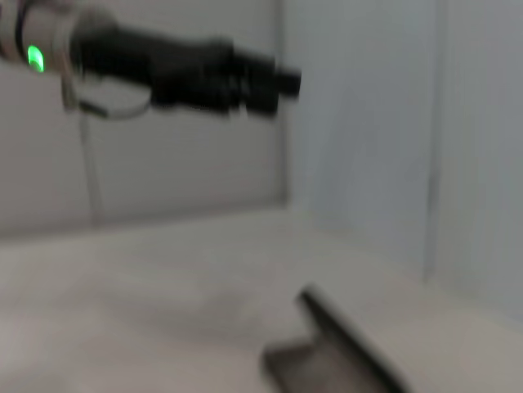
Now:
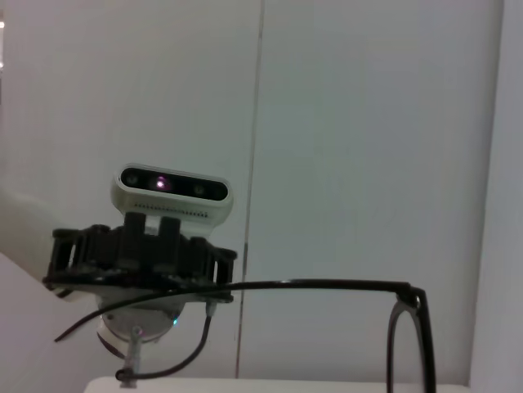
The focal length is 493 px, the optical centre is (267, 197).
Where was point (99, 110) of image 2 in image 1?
out of view
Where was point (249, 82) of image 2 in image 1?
out of view
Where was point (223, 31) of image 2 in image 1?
out of view
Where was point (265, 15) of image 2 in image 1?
out of view
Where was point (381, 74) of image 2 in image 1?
out of view
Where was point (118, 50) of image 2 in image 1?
out of view
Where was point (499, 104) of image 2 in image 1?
out of view
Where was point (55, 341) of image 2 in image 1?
out of view
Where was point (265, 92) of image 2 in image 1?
out of view
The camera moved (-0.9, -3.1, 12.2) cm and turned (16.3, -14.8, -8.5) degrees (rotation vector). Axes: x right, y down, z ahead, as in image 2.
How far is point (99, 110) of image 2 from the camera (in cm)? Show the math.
Match in image 1: out of view, so can't triangulate
Depth by eye ≈ 78.3 cm
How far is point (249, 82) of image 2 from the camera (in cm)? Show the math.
Match in image 1: out of view, so can't triangulate
Depth by eye ≈ 80.8 cm
